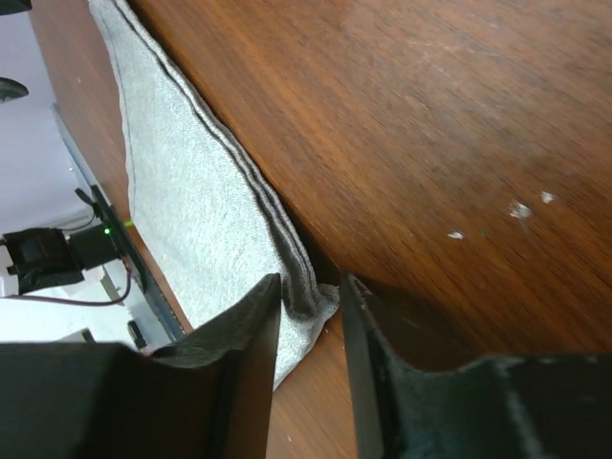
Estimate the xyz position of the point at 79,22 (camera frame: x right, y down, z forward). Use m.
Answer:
(-0.206, -0.188, 0.328)

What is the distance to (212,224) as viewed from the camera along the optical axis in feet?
0.781

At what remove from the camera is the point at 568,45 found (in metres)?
0.068

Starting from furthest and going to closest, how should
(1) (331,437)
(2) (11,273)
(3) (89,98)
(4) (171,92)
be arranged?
(2) (11,273), (3) (89,98), (1) (331,437), (4) (171,92)

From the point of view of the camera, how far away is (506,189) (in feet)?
0.287

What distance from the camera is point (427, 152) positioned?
10.0 cm

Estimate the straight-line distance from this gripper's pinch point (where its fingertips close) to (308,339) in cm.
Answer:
4.9

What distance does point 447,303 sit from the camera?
11.6cm

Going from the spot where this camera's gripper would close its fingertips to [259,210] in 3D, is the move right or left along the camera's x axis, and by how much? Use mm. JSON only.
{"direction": "left", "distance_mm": 23}

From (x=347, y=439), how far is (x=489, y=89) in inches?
7.98

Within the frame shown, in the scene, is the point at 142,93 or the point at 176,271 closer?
the point at 142,93

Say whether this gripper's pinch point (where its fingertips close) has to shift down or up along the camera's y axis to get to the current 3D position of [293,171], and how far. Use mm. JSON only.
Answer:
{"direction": "up", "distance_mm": 44}

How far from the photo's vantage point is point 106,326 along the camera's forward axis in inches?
94.44

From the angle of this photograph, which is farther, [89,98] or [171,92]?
[89,98]

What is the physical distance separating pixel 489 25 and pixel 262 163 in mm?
113

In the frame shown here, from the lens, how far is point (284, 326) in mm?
197

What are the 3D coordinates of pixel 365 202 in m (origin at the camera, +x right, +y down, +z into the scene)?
(0.018, -0.011, 0.128)

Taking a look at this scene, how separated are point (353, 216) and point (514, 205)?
5.8 cm

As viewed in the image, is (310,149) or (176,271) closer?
(310,149)

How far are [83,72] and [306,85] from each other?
0.380 m

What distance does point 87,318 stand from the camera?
2.351 metres

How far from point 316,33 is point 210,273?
7.83 inches

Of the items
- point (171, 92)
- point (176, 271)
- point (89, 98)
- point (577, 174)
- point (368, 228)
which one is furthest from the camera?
point (89, 98)

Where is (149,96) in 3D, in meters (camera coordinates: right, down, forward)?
(-0.107, -0.091, 0.243)

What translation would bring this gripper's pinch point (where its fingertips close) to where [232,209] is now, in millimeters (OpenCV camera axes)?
(-42, -32, 55)

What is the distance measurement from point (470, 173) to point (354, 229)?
2.08 inches

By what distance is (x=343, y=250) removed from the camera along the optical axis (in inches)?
5.81
